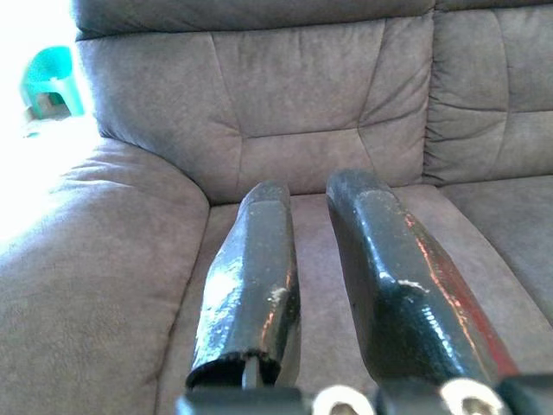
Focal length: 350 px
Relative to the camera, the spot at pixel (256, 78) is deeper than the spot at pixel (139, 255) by 18.7 cm.
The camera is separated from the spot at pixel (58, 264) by 38.0 cm.
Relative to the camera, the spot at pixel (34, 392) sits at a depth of 28.1 cm.
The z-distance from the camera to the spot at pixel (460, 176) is 71.0 cm.
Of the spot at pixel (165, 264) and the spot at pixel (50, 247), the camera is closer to the spot at pixel (50, 247).
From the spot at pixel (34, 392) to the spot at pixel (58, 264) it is 13.8 cm.
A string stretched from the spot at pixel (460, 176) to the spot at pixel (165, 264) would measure 59.4 cm.
